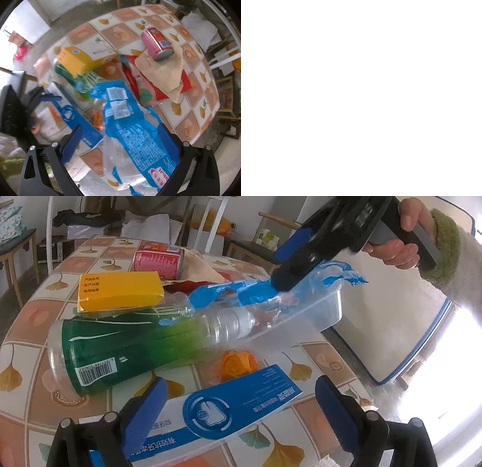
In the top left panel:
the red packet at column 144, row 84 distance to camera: 0.20 m
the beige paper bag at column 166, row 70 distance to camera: 0.23 m
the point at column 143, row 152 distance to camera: 0.11 m
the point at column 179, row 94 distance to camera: 0.24 m
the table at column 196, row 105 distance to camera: 0.25 m
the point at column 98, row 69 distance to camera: 0.25 m
